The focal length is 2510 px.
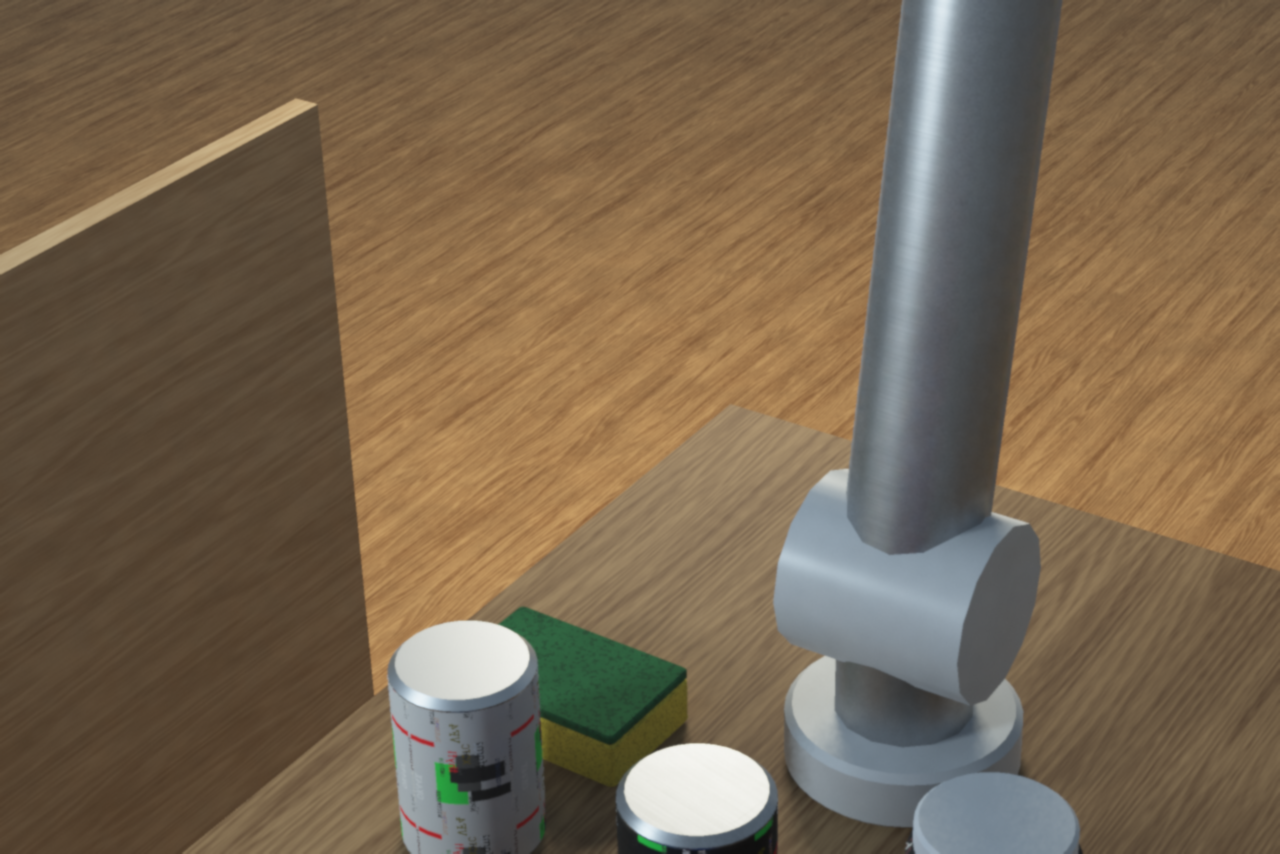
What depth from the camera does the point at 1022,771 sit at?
1.323 meters

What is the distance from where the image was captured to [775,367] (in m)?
3.332

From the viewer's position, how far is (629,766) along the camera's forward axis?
1324 millimetres

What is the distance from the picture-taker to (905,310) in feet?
3.920

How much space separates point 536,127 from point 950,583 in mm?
2879

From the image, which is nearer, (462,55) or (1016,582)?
(1016,582)

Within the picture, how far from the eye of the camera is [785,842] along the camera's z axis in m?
1.279

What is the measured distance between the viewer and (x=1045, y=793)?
1132mm

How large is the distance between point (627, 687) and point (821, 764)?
11.7 cm

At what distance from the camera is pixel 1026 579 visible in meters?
1.275

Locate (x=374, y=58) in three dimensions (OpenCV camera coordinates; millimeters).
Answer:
(-455, -631, 4295)

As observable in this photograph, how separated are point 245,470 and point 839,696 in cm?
65.1

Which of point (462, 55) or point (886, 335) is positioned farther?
point (462, 55)

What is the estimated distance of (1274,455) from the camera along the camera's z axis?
10.207 ft

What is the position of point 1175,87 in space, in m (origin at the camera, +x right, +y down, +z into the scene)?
(0.877, -0.556, 4.107)

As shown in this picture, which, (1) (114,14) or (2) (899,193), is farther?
(1) (114,14)

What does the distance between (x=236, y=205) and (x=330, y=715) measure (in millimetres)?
465
